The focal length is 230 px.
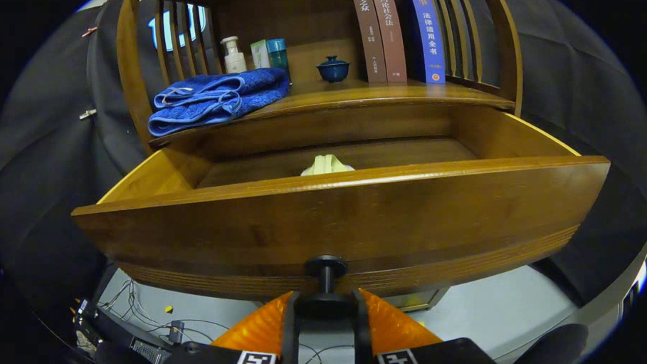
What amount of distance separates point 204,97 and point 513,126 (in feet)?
1.275

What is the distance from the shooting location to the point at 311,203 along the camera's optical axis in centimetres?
11.6

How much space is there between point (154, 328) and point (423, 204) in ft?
4.038

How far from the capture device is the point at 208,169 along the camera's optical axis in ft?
1.330

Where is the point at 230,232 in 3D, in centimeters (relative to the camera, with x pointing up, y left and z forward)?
(-3.4, 5.6, 12.8)

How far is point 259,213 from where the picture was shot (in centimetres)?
12.0

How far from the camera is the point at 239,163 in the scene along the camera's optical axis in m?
0.412

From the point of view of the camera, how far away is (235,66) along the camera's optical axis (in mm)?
414

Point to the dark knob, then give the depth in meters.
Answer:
[326,268], 0.131 meters

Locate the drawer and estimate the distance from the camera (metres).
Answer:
[337,215], 0.119 metres

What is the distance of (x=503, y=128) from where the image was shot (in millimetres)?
234

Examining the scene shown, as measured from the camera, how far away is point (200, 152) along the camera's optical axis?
38.2 cm

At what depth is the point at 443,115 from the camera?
0.371 meters

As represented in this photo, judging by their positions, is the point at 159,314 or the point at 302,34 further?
the point at 159,314

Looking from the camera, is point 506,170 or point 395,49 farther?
point 395,49

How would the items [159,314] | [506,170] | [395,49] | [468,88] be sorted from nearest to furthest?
1. [506,170]
2. [468,88]
3. [395,49]
4. [159,314]

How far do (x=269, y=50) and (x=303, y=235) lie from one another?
1.491ft

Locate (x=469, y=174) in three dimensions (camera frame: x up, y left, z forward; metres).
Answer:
(0.006, -0.075, 0.105)

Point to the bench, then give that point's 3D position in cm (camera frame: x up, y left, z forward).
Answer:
(365, 96), at (11.8, -4.9, 26.0)

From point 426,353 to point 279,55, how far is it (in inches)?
20.65
